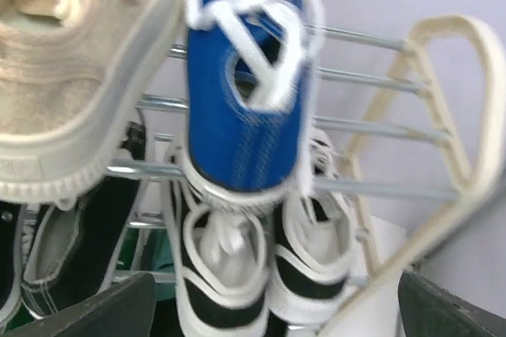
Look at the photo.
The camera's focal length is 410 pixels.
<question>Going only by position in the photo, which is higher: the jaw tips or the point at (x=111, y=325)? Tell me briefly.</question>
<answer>The jaw tips are higher in the photo.</answer>
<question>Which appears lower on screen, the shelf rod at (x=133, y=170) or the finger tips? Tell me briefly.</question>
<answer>In the picture, the finger tips appear lower than the shelf rod at (x=133, y=170).</answer>
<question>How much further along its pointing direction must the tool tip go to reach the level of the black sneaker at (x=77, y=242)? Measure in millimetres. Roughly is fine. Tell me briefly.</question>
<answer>Still 111 mm.</answer>
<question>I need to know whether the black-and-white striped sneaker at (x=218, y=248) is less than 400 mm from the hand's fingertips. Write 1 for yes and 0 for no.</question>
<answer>1</answer>
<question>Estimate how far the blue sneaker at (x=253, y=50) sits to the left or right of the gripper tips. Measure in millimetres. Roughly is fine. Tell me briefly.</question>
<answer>Best guess: 14 mm left.</answer>
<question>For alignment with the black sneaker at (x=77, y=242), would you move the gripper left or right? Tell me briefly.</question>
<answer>Left for the black sneaker at (x=77, y=242).</answer>
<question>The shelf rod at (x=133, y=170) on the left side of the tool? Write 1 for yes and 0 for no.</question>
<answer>1</answer>
